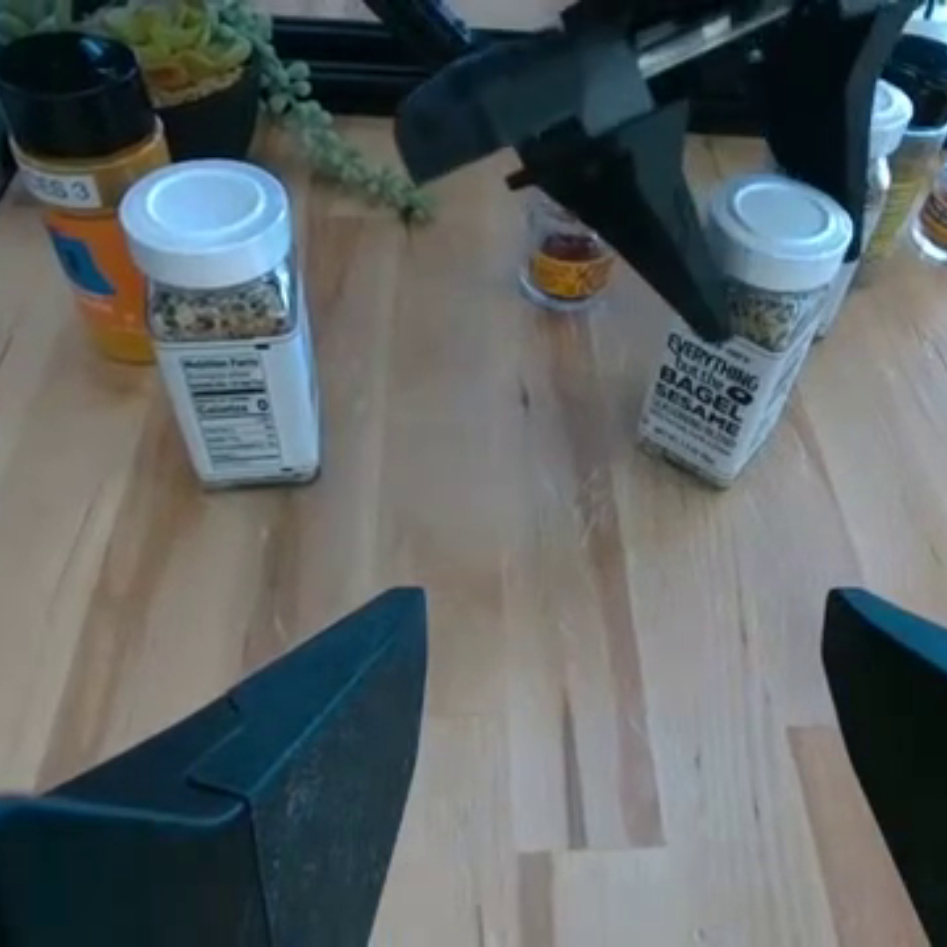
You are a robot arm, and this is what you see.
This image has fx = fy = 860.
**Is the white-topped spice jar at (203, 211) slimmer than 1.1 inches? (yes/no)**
no

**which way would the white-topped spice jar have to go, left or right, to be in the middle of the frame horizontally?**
right

